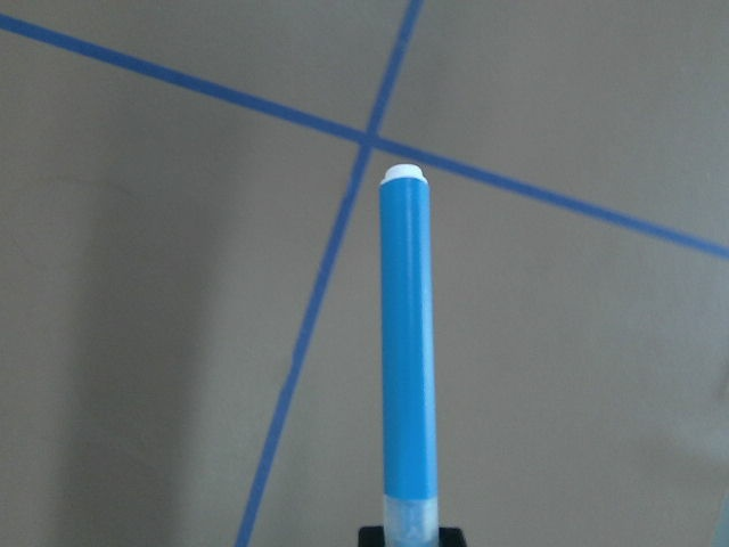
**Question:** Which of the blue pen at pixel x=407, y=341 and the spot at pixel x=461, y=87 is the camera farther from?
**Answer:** Farther: the spot at pixel x=461, y=87

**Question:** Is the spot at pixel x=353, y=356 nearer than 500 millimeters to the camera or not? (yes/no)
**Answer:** Yes.

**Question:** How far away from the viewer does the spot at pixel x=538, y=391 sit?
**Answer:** 439 millimeters.

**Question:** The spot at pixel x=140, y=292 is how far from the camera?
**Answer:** Estimated at 395 millimeters.

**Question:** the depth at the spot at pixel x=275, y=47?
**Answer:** Depth: 395 millimeters.

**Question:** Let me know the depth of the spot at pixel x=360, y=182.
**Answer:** 399 millimeters from the camera.

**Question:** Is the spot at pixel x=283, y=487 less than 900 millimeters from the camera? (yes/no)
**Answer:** Yes.

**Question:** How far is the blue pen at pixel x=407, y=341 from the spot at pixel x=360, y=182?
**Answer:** About 274 millimeters, straight-line.

